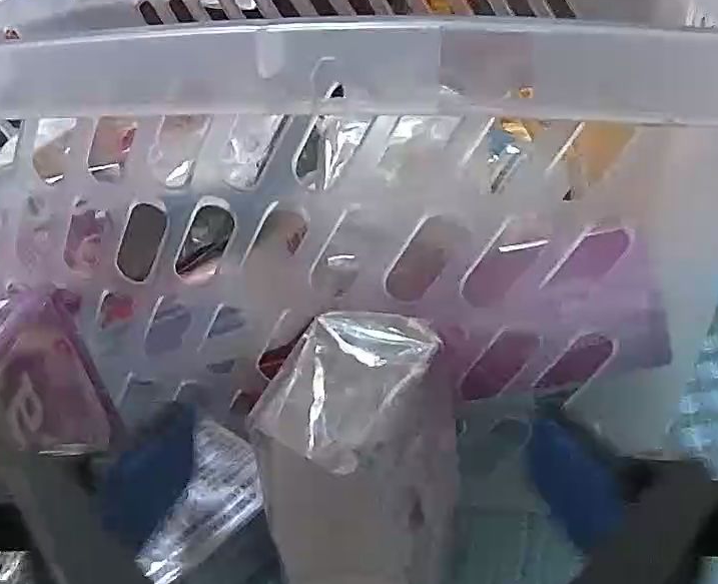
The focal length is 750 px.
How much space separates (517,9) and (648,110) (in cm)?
18.3

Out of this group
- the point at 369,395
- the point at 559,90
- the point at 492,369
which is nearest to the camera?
the point at 559,90

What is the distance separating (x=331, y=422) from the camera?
13.7cm

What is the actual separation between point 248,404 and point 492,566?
75mm

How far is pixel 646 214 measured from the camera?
13.9 cm

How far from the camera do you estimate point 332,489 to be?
134 millimetres

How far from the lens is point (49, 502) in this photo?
8.2 centimetres

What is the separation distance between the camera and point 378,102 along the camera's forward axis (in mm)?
127

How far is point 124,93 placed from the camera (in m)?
0.138

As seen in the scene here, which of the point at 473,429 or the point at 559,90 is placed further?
the point at 473,429

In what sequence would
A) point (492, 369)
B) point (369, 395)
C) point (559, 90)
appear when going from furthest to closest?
point (492, 369)
point (369, 395)
point (559, 90)

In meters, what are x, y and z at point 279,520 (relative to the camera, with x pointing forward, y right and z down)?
(0.138, -0.015, 0.044)

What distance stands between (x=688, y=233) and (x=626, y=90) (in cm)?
4.1

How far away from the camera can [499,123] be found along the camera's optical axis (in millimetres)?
131

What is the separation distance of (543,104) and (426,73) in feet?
0.067

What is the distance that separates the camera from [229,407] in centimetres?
19.4

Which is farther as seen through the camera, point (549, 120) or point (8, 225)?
point (8, 225)

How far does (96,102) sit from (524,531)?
148mm

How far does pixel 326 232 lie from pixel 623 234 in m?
0.061

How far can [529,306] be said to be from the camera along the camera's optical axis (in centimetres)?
15.5

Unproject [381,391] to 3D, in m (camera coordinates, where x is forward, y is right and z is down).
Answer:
(0.141, 0.004, 0.019)

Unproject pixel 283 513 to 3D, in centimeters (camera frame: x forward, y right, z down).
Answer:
(13.8, -1.4, 4.2)

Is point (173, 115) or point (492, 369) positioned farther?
point (492, 369)
